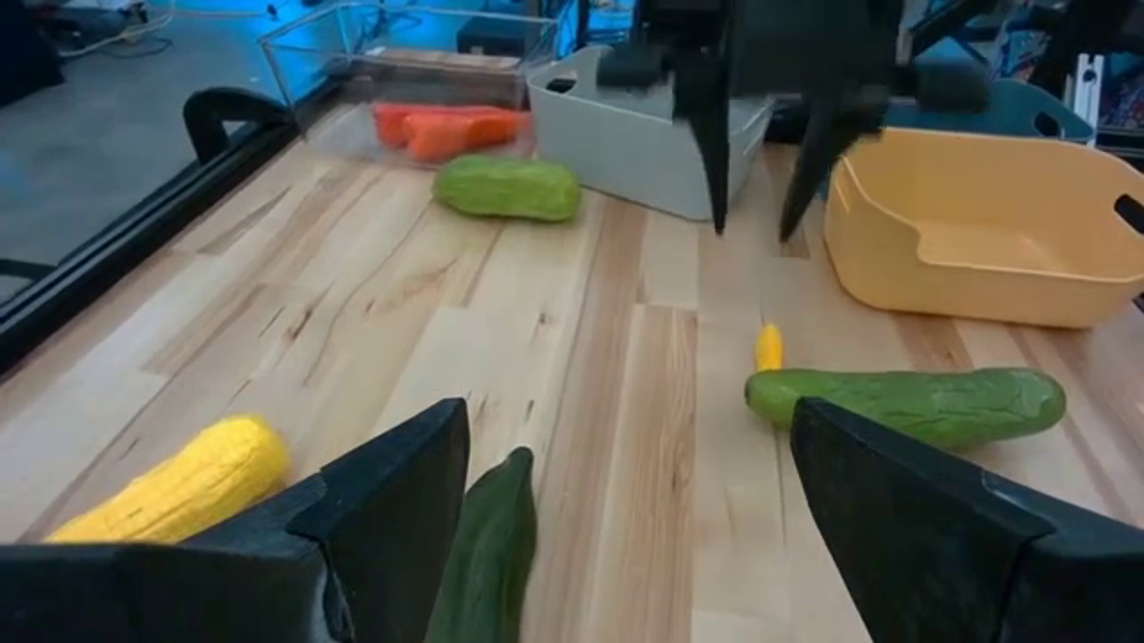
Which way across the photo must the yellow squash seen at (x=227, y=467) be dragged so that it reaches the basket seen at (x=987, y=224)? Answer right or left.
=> right
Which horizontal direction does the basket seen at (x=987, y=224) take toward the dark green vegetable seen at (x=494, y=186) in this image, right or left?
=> left
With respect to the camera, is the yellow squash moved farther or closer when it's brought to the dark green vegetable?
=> farther
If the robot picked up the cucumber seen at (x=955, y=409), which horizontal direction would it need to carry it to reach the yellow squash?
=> left
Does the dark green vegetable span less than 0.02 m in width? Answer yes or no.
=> no
